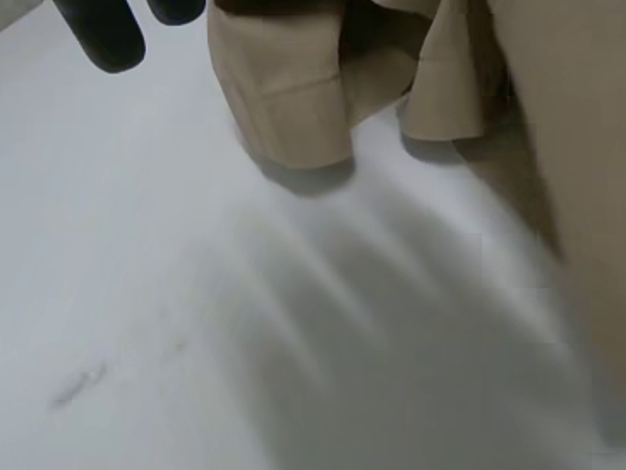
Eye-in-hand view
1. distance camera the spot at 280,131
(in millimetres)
Approximately 306mm.
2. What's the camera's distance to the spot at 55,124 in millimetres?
491mm.
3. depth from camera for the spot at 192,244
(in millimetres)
315mm.
